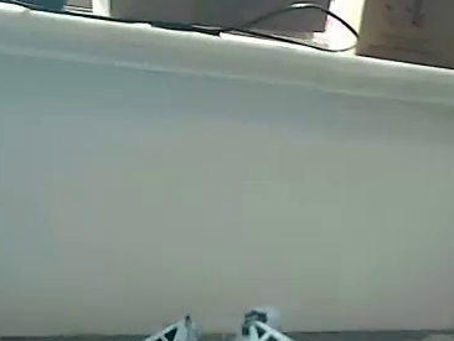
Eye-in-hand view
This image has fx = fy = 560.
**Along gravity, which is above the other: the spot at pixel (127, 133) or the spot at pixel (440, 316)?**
It's the spot at pixel (127, 133).

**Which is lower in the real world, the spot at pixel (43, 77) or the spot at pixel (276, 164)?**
It's the spot at pixel (276, 164).

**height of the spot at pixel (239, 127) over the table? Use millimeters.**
It's 212 mm up.

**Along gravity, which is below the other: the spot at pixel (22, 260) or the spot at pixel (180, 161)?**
The spot at pixel (22, 260) is lower.

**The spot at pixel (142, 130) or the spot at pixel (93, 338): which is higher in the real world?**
The spot at pixel (142, 130) is higher.

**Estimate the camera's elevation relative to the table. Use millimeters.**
The camera is at 271 mm.

